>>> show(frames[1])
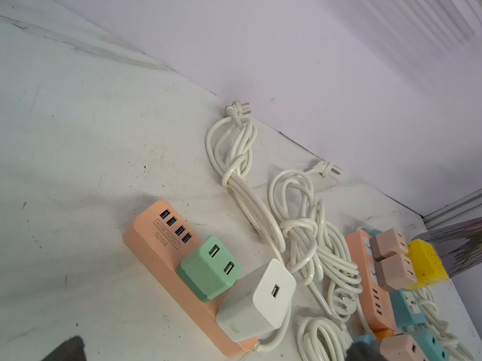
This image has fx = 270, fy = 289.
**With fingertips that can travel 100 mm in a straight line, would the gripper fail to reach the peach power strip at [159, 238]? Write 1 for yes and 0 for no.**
1

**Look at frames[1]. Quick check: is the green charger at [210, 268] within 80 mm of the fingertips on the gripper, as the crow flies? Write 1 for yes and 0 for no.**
0

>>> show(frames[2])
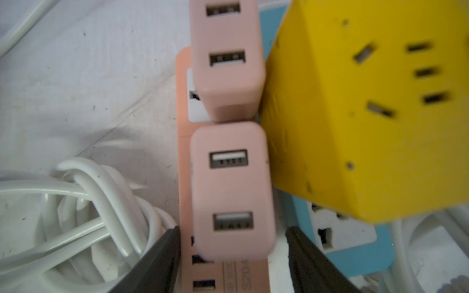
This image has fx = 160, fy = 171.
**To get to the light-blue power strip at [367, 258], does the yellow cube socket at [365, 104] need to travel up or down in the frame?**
down

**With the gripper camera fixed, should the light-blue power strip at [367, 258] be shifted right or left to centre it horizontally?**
left

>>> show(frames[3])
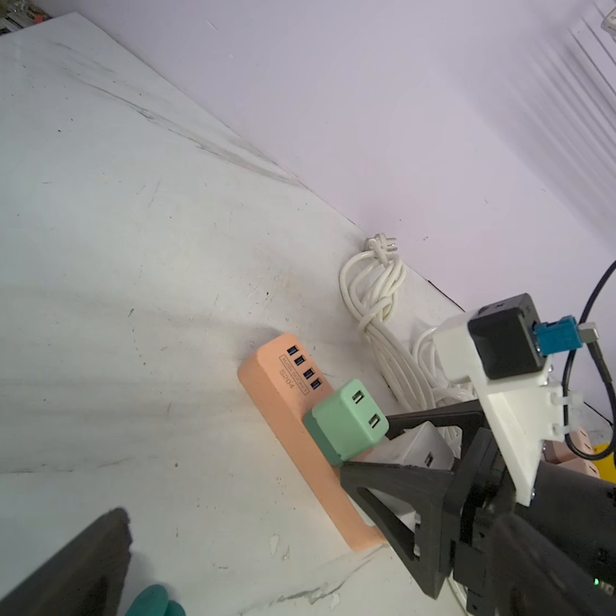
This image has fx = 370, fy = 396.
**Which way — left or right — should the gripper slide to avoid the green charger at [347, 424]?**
left

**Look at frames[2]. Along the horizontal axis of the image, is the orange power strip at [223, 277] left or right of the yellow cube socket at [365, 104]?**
left

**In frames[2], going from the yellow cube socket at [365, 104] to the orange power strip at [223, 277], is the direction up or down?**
down

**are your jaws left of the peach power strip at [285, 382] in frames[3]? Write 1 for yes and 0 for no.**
0

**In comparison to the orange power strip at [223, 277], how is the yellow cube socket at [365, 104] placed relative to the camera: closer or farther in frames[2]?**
closer

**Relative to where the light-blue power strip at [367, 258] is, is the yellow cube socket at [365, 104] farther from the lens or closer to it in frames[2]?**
closer

